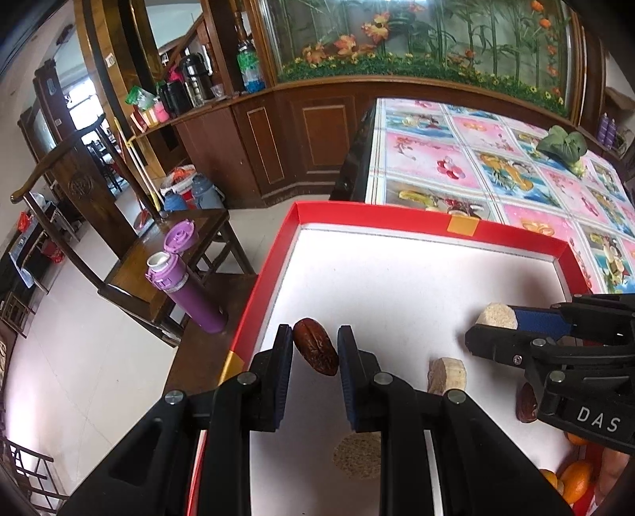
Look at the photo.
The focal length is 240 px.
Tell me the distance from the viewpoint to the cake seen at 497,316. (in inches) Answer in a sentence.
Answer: The estimated depth of the cake seen at 497,316 from the camera is 4.2 inches.
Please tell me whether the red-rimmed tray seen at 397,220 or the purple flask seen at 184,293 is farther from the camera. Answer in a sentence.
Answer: Comparing the purple flask seen at 184,293 and the red-rimmed tray seen at 397,220, the more distant object is the purple flask.
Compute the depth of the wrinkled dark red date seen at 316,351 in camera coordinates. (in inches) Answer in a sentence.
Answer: The estimated depth of the wrinkled dark red date seen at 316,351 from the camera is 4.3 inches.
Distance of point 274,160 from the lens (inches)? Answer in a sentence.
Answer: The camera sees point 274,160 at a depth of 52.4 inches.
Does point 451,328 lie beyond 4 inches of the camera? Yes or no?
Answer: Yes
